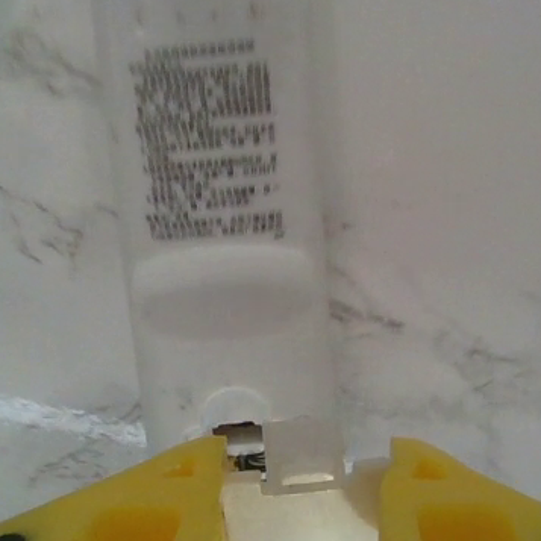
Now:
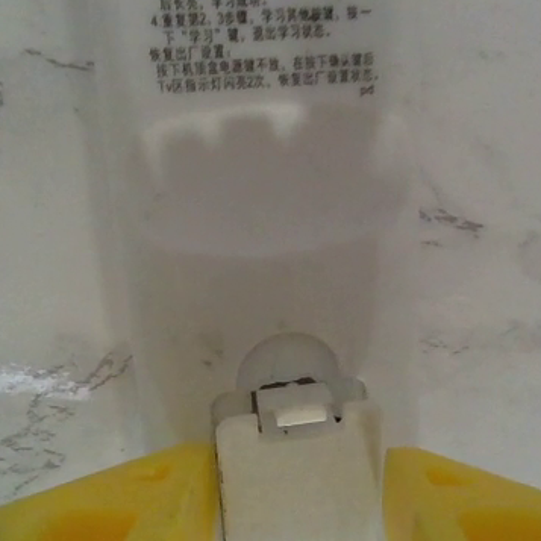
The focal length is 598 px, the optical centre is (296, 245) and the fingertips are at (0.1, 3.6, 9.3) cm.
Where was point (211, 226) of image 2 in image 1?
[188, 324]
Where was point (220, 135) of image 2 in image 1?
[187, 264]
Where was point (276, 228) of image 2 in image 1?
[228, 326]
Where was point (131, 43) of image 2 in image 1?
[135, 212]
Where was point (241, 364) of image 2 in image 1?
[204, 409]
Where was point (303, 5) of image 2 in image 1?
[236, 186]
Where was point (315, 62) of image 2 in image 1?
[245, 220]
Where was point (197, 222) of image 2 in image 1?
[180, 321]
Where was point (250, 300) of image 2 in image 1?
[214, 371]
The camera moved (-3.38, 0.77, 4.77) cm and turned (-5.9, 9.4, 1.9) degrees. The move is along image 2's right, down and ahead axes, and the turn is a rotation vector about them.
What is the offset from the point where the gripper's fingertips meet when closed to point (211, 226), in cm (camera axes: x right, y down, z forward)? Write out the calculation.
In image 1: (188, 324)
Lens distortion: small
Corrected for the turn = (188, 324) rotated by (5.9, -9.4, -1.9) degrees = (86, 269)
Shift in x = 86 - 211 = -125 px
Pixels from centre = 86 - 296 = -210 px
Depth = (focal length · move right - pixels from centre · move ahead) / shift = (598 · (-3.38) - (-210) · 4.77) / (-125) = (-2021.24 - (-1001.7)) / (-125) = -1019.54 / (-125) = 8.2 cm
Right of the camera = (x - centre x) · depth / focal length = (211 - 296) · 8.2 / 598 = -1.2 cm
Down from the camera = (y - centre y) · depth / focal length = (226 - 245) · 8.2 / 598 = -0.3 cm
From the fingertips = (right, down, depth) - fingertips = (-1.2, -0.3, 8.2) - (0.1, 3.6, 9.3) = (-1.3, -3.9, -1.1) cm
If I closed now, would that point be between the fingertips? no
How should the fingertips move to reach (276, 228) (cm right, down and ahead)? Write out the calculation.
In image 1: (228, 326)
Lens distortion: small
Corrected for the turn = (228, 326) rotated by (5.9, -9.4, -1.9) degrees = (129, 269)
Shift in x = 129 - 276 = -147 px
Pixels from centre = 129 - 296 = -167 px
Depth = (focal length · move right - pixels from centre · move ahead) / shift = (598 · (-3.38) - (-167) · 4.77) / (-147) = (-2021.24 - (-796.59)) / (-147) = -1224.65 / (-147) = 8.3 cm
Right of the camera = (x - centre x) · depth / focal length = (276 - 296) · 8.3 / 598 = -0.3 cm
Down from the camera = (y - centre y) · depth / focal length = (228 - 245) · 8.3 / 598 = -0.2 cm
From the fingertips = (right, down, depth) - fingertips = (-0.3, -0.2, 8.3) - (0.1, 3.6, 9.3) = (-0.4, -3.8, -1.0) cm
If I closed now, would that point be between the fingertips? no
